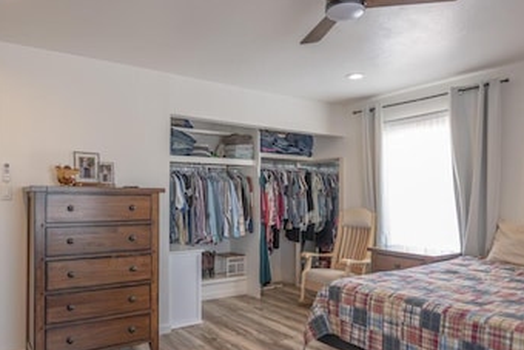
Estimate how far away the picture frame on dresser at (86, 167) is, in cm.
324.5
